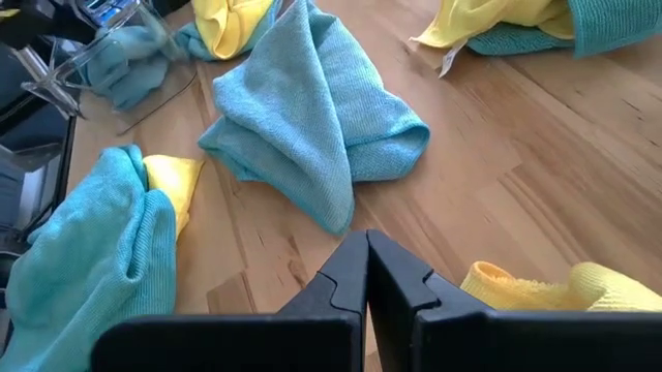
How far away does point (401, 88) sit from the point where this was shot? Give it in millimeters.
About 301 millimeters
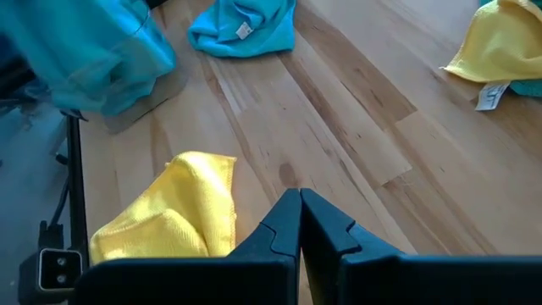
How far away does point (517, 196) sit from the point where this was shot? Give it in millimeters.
About 230 millimeters
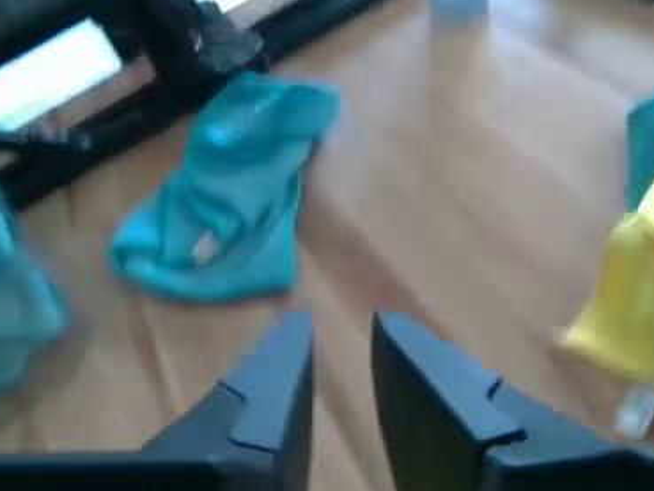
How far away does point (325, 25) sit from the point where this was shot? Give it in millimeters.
About 627 millimeters
